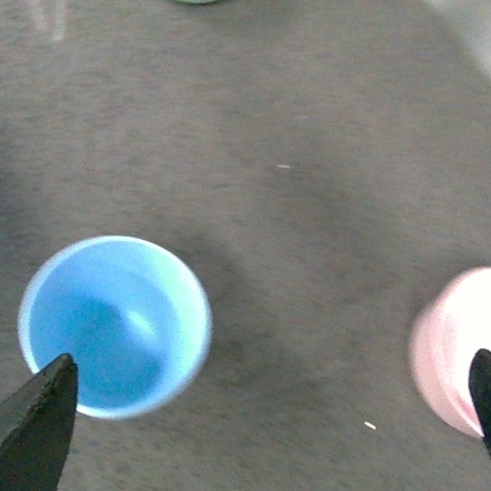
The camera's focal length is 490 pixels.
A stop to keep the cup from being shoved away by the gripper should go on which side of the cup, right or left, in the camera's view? left
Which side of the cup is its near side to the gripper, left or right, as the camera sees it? right
